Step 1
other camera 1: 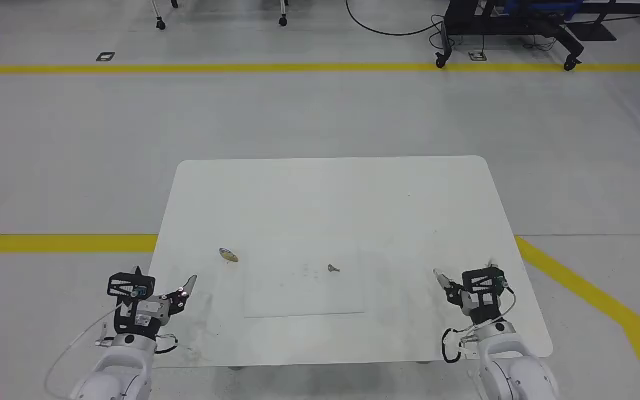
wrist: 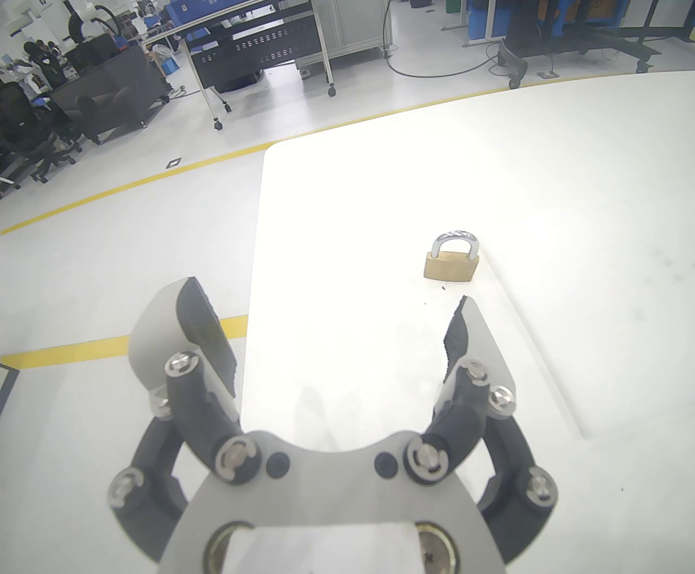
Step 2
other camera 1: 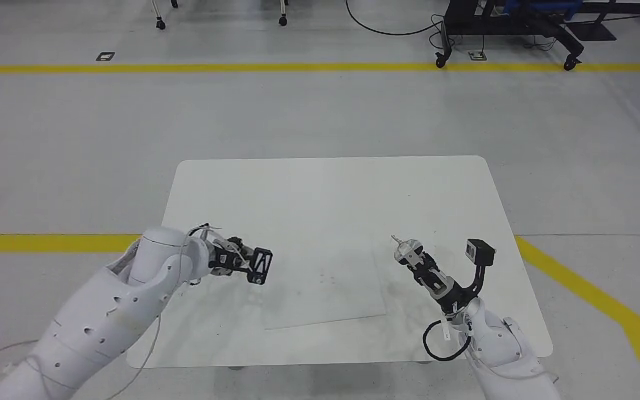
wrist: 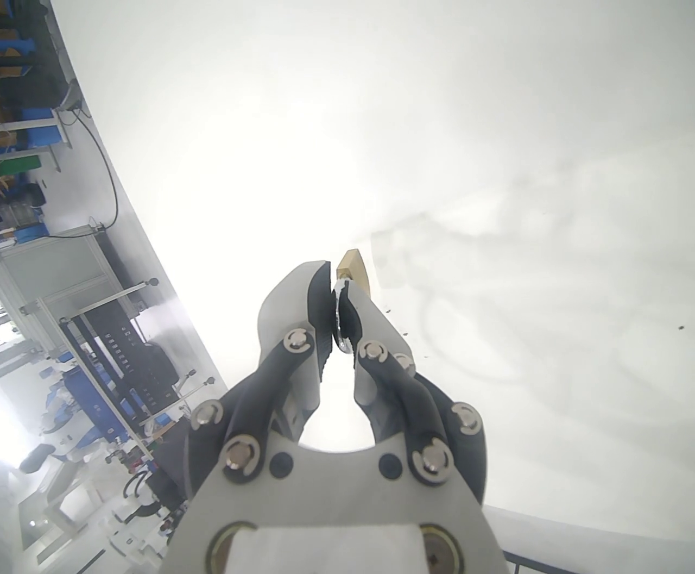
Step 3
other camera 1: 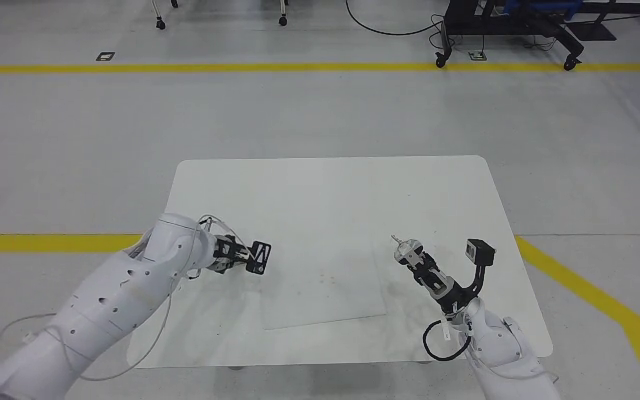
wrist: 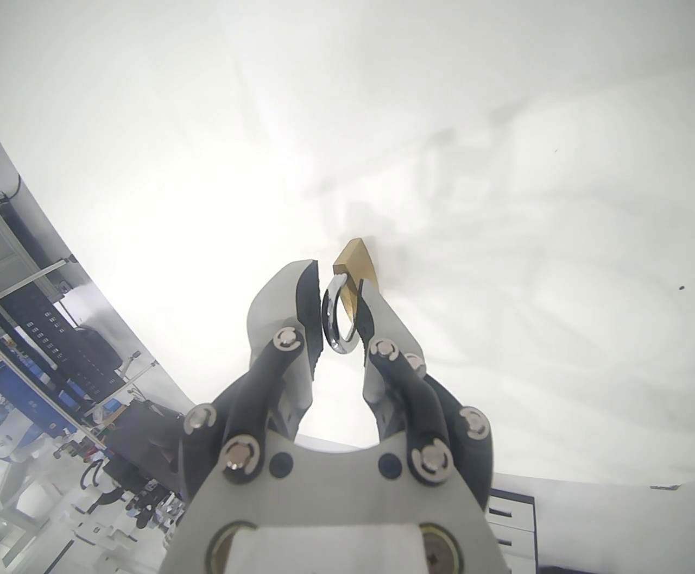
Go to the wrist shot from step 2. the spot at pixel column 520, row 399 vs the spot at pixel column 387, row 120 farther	spot at pixel column 520, row 399
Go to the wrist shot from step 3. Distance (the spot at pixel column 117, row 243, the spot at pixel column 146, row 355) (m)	2.722
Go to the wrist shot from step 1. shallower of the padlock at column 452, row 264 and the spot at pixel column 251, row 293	padlock at column 452, row 264
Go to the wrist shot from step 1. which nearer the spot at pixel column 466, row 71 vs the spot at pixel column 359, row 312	spot at pixel column 359, row 312
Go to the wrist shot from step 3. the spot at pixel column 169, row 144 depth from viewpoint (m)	0.163
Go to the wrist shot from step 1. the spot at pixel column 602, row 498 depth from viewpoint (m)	0.149
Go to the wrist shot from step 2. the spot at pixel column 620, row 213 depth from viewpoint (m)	0.115
